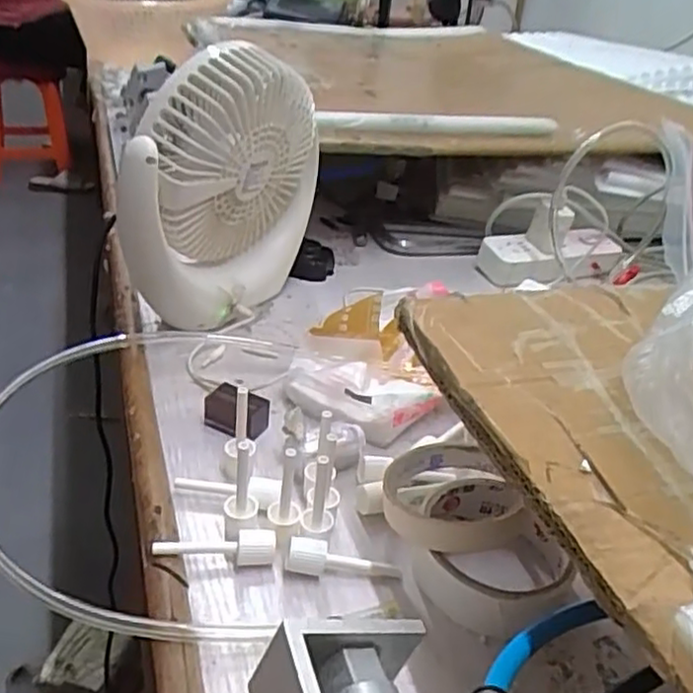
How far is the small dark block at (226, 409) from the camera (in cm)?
47.6
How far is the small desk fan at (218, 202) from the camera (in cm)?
56.1
